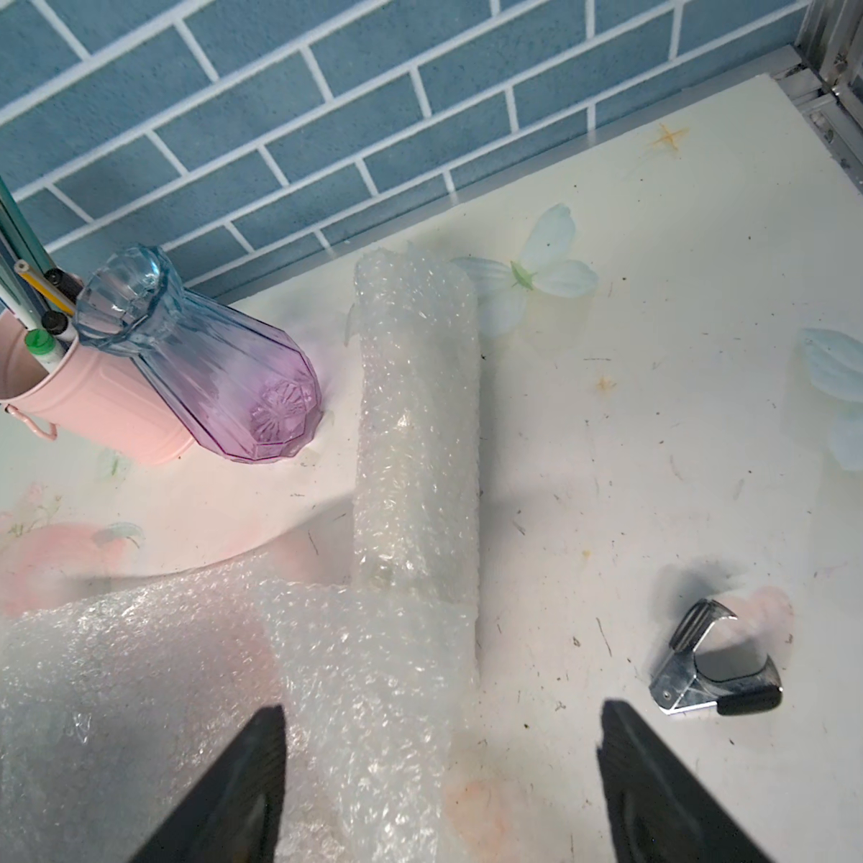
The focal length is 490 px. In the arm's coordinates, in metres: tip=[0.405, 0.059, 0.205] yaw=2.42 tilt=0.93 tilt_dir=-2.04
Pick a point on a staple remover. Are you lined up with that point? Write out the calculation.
Staple remover: pixel (682, 682)
Spot straight below the gripper: (545, 698)
Offset right in the image ≈ 0.068 m
Offset up in the image ≈ 0.008 m
Image right, in the arm's axes = (cos(yaw), sin(yaw)) = (cos(2.42), sin(2.42)) = (-0.751, 0.661)
Image up, in the arm's axes = (-sin(yaw), cos(yaw)) = (-0.661, -0.751)
Move = offset right × image right + offset up × image up = 0.068 × (-0.751, 0.661) + 0.008 × (-0.661, -0.751) = (-0.056, 0.039) m
Target = tip + move = (0.405, 0.059) + (-0.056, 0.039) = (0.349, 0.098) m
Distance to move = √((-0.056)² + 0.039²) = 0.068 m
Lined up (within 0.02 m)? 0.068 ≥ 0.02, so no
